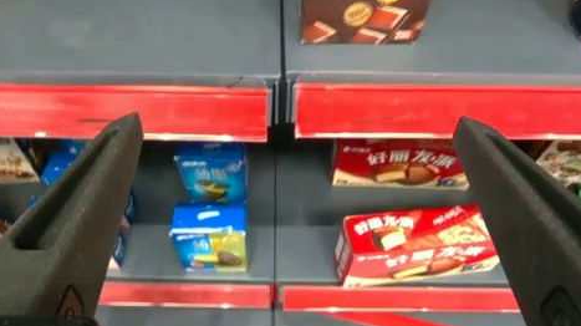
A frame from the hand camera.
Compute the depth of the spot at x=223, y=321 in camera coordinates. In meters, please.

0.775 metres

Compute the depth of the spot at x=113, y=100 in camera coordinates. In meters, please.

0.287 metres

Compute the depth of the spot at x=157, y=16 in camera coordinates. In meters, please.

0.332 metres

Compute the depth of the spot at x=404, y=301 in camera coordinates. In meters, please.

0.689 metres

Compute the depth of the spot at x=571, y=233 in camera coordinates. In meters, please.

0.088 metres

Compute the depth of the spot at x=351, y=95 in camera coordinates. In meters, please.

0.307 metres

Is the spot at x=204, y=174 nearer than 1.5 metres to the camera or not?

Yes

